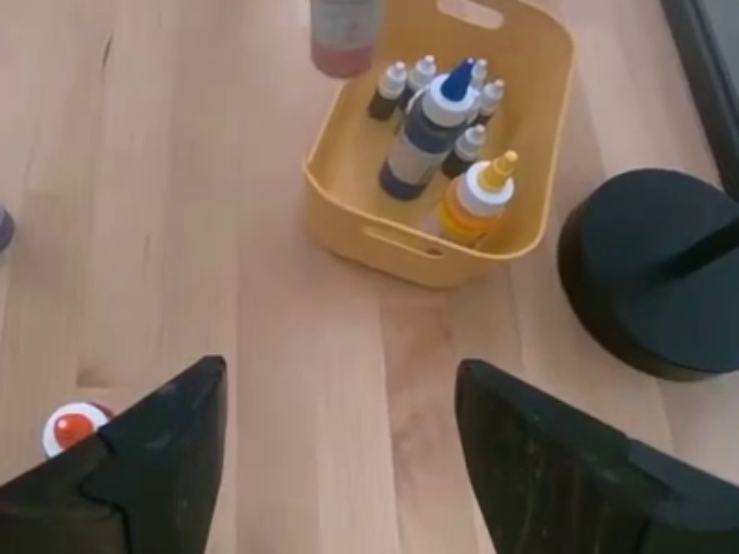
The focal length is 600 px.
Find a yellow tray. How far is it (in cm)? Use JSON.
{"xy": [359, 222], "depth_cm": 33.9}
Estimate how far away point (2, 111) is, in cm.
41.3
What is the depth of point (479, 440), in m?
0.100
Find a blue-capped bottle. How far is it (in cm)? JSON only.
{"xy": [438, 117], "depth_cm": 34.6}
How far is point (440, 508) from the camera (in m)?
0.349
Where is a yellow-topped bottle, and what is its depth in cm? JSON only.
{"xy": [470, 207], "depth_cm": 32.7}
